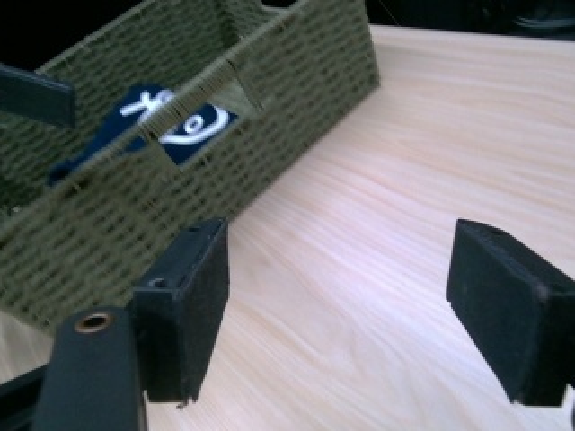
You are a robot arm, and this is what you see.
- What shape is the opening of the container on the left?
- A long rectangle
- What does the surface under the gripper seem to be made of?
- It seems to be made of light wood, or something with a wood-grain finish.
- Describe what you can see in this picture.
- A green woven basket sits on a pale wooden surface, with a dark blue item with white markings draped over its side. Two black gripper fingers reach in from the bottom of the view, with empty surface between them. The background at the top is mostly dark.
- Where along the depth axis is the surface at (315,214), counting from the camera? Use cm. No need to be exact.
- About 33 cm.
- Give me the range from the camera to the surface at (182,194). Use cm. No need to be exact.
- About 31 cm.
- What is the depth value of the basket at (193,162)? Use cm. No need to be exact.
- About 31 cm.
